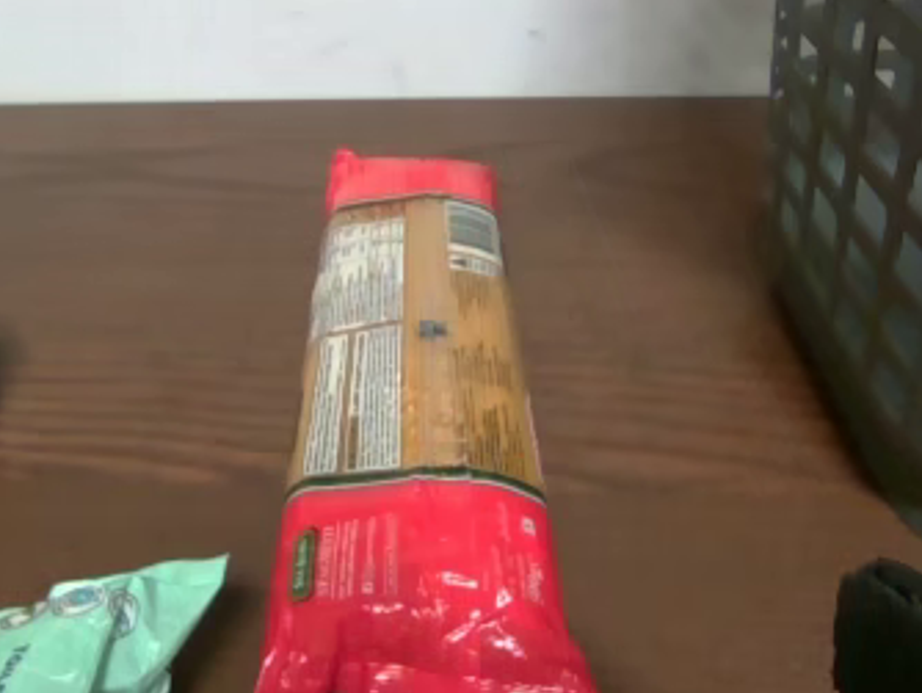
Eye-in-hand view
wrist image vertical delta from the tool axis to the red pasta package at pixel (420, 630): Down: 4.7 in.
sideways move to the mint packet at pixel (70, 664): Left: 3.1 in.
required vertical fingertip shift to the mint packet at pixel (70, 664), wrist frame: Down: 4.1 in.
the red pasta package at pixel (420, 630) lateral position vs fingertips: Right: 0.3 in.
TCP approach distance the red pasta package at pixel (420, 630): 4.2 in.
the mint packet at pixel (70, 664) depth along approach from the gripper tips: 3.3 in.
